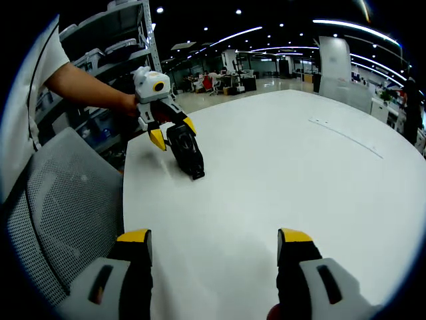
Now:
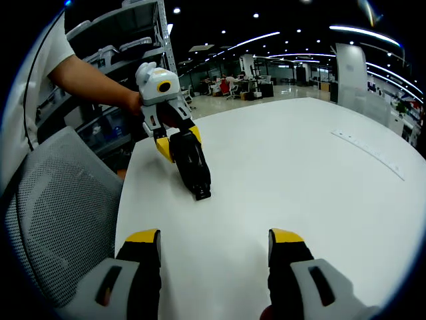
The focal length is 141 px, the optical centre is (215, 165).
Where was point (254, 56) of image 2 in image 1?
[236, 51]
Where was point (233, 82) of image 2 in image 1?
[215, 78]
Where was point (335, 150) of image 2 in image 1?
[311, 134]
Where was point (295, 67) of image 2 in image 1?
[278, 60]
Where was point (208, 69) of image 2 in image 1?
[191, 66]
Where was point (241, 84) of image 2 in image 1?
[223, 79]
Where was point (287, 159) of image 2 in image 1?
[267, 143]
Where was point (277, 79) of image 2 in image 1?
[259, 73]
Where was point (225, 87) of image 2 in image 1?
[208, 83]
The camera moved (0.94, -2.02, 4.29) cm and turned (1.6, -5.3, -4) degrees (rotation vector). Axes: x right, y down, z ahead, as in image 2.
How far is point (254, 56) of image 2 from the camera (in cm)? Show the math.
Match in image 1: (236, 51)
Lens distortion: too large to triangulate
Depth by eye ≈ 476.6 cm
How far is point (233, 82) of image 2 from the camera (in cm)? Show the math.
Match in image 1: (215, 78)
Lens distortion: too large to triangulate
Depth by eye ≈ 421.4 cm
